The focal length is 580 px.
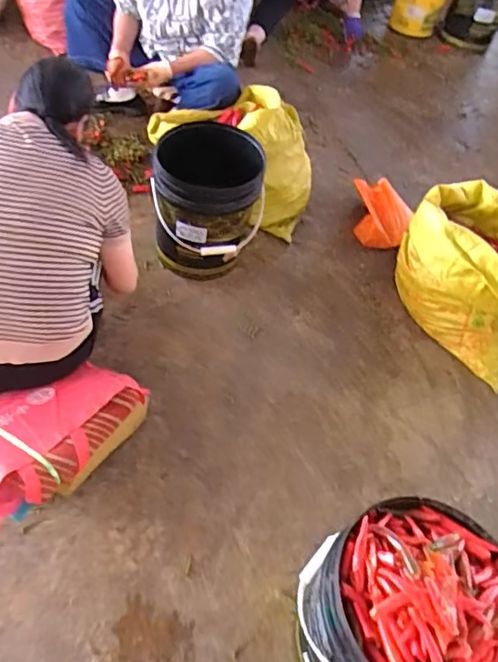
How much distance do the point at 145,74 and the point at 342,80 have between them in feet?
3.31

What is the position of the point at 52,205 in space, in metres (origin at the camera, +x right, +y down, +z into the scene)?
(-0.403, -0.258, 1.142)

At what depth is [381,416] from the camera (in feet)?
4.96

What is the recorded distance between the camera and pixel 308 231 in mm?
1878

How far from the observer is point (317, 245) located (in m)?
1.85

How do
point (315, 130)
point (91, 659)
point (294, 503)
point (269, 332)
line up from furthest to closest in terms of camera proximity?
1. point (315, 130)
2. point (269, 332)
3. point (294, 503)
4. point (91, 659)

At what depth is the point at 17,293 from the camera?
1.17m

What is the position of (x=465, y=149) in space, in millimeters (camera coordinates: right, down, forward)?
(829, -705, 2219)

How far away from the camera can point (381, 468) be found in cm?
143.4

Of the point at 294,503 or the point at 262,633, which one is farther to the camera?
the point at 294,503

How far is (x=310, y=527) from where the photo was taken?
4.384 feet

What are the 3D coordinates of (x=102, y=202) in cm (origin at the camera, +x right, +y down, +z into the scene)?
(-30.7, -27.1, 117.3)

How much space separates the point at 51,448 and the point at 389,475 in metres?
0.78

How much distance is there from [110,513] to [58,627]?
221 mm

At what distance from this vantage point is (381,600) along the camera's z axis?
91.2 centimetres

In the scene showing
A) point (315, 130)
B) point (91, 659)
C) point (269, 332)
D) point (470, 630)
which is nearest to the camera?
point (470, 630)

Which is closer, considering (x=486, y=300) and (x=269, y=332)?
(x=486, y=300)

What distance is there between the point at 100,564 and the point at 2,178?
801mm

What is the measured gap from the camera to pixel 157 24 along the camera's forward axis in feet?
5.57

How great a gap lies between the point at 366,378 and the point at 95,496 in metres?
0.74

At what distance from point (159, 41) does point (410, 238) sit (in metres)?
1.01

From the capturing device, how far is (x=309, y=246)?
183.2cm

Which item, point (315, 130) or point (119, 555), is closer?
point (119, 555)
